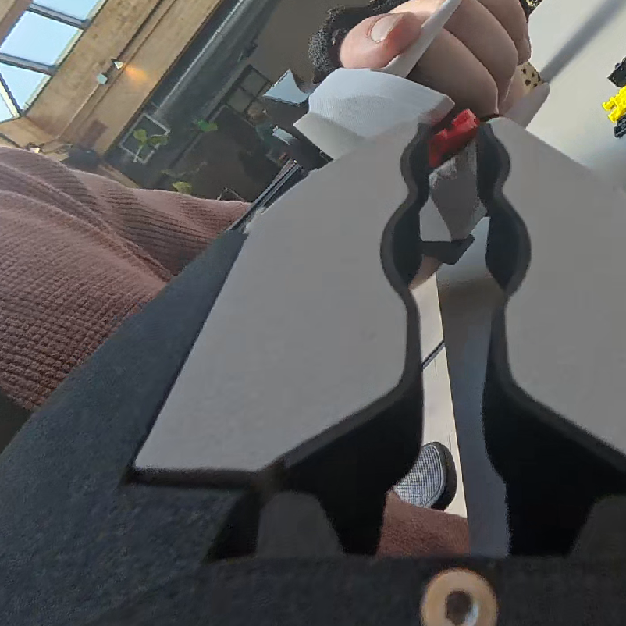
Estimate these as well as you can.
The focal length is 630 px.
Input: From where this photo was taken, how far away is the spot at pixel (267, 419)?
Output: Roughly 2.9 in
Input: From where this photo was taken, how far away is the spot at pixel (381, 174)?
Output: Roughly 4.1 in
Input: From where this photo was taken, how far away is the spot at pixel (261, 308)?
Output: Roughly 3.4 in
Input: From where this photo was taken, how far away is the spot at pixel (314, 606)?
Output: Roughly 2.2 in
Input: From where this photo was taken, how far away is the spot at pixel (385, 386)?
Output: Roughly 2.9 in
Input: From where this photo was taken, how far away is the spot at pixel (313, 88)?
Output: Roughly 7.4 in
